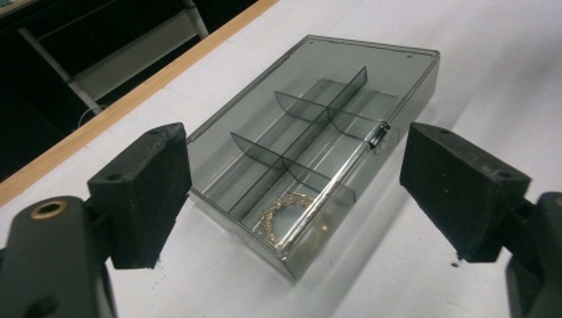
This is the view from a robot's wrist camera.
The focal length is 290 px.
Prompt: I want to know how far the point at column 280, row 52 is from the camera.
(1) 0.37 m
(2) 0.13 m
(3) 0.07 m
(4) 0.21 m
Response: (1)

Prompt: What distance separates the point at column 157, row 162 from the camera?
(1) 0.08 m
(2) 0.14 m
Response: (1)

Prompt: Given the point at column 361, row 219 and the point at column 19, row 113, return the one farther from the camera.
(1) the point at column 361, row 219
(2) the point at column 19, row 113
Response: (2)

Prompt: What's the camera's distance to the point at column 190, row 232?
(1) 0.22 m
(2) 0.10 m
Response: (1)

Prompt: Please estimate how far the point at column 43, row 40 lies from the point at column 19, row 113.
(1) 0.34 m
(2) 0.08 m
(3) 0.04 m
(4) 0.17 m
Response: (1)

